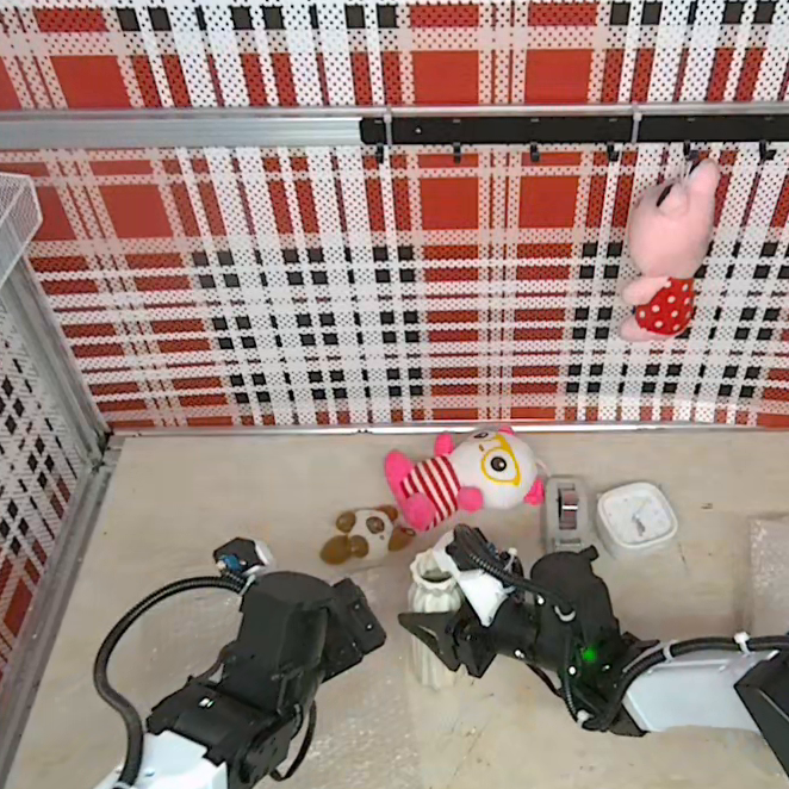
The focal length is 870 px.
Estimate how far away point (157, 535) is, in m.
1.13
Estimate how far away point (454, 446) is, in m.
1.12
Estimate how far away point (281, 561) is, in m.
1.10
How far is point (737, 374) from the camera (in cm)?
123.2
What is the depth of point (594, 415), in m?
1.29
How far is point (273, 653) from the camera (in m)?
0.62
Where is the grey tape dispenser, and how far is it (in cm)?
(571, 498), 109.0 cm
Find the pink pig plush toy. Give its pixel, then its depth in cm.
(671, 225), 92.6 cm
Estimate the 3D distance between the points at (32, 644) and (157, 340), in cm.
42.1
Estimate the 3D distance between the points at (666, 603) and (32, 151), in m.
0.87
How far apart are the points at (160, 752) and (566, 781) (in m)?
0.48
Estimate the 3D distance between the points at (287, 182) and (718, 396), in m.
0.66
